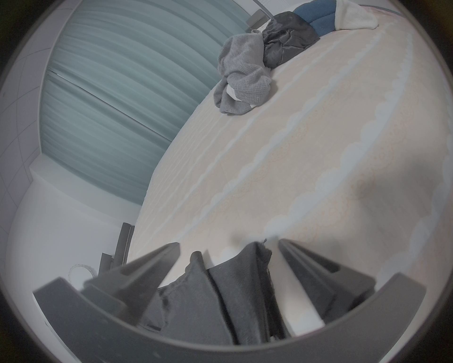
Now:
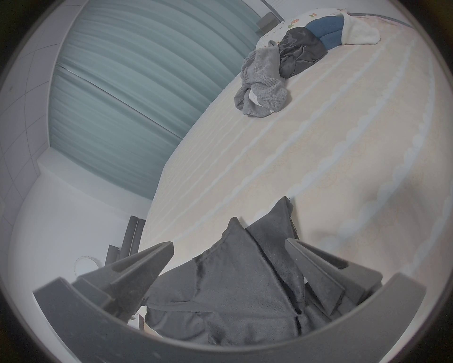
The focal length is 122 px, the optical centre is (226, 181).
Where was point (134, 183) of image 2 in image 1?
[125, 190]
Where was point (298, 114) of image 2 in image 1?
[285, 105]
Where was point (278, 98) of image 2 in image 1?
[259, 87]
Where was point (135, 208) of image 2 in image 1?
[127, 215]
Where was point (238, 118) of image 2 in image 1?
[217, 118]
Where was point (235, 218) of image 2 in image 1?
[198, 252]
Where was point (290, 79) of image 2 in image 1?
[276, 69]
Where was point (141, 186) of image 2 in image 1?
[133, 192]
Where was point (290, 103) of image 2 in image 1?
[275, 94]
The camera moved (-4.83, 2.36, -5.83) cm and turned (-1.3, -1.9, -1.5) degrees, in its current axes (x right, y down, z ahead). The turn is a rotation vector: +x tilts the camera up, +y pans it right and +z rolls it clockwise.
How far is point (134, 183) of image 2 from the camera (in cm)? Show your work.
Match in image 1: (125, 190)
Lens distortion: too large to triangulate
Depth ~ 204.1 cm
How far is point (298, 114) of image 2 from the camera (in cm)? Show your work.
Match in image 1: (285, 105)
Lens distortion: too large to triangulate
Depth ~ 19.5 cm
